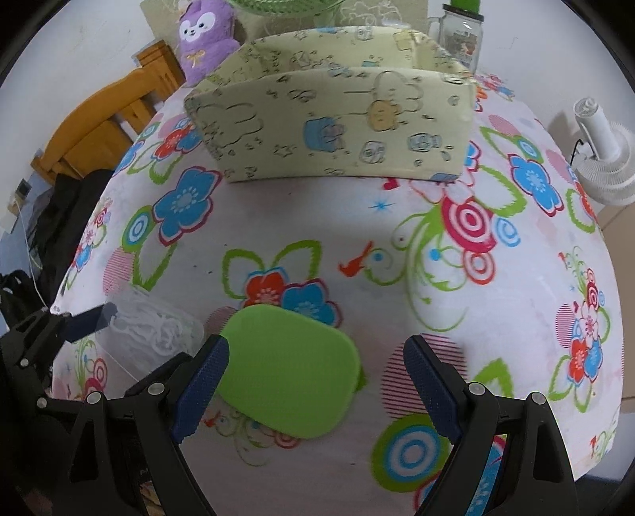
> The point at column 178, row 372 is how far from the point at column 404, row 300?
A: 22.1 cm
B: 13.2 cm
B
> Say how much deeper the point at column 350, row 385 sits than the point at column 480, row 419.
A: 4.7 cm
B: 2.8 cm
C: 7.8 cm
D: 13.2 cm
C
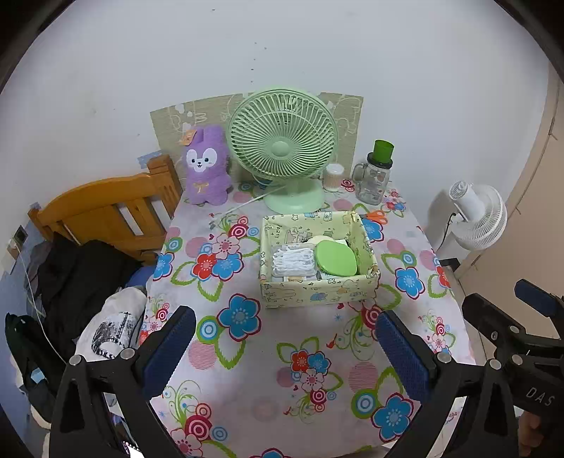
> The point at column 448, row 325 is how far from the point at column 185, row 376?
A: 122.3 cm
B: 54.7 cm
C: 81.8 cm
B
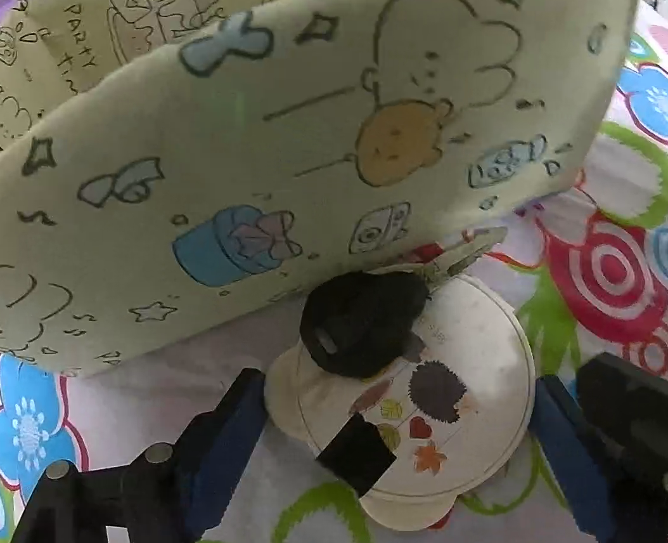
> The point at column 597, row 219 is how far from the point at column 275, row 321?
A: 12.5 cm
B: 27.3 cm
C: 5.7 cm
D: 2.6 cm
A
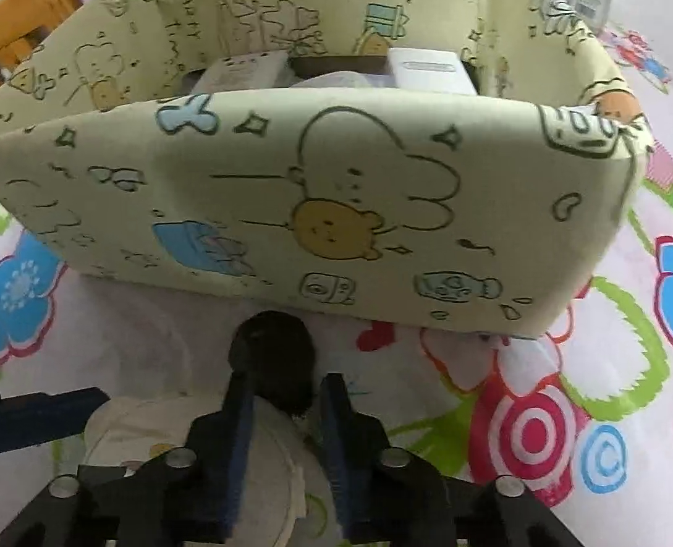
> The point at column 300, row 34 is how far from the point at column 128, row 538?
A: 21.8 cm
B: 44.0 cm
A
